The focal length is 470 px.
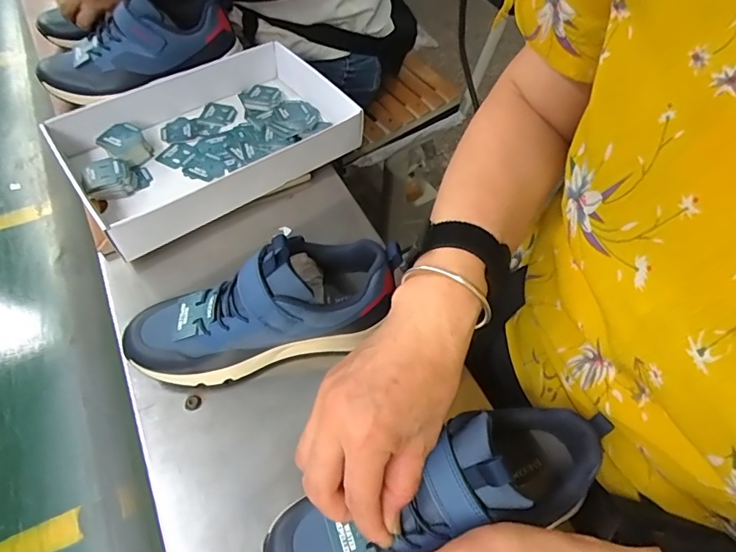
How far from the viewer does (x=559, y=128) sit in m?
0.31

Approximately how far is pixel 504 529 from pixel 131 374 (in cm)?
31.2

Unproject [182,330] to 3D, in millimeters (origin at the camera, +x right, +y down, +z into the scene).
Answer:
(-145, 42, 364)

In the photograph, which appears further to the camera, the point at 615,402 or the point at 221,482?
the point at 221,482

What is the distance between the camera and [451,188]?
313 millimetres

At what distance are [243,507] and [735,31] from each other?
1.242 feet

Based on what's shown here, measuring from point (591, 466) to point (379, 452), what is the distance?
133 millimetres

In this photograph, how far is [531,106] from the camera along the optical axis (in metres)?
0.32

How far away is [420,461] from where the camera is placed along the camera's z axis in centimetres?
27.0

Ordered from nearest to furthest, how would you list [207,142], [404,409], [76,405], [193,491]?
1. [404,409]
2. [193,491]
3. [76,405]
4. [207,142]

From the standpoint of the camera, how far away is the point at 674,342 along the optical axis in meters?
0.20

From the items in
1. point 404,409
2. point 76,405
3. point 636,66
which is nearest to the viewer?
point 636,66

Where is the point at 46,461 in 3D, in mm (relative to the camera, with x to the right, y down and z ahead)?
(-260, 150, 379)

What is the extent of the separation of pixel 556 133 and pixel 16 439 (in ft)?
1.58

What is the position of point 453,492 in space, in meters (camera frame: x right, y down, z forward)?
(0.048, 0.122, 0.265)

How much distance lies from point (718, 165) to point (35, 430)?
1.622 ft

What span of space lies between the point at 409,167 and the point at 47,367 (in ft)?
2.37

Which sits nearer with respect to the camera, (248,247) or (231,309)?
(231,309)

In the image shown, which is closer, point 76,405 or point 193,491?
point 193,491

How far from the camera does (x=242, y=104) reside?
0.59m

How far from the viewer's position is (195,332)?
0.36 meters

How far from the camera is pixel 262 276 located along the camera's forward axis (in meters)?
0.34

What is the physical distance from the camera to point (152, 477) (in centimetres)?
35.2
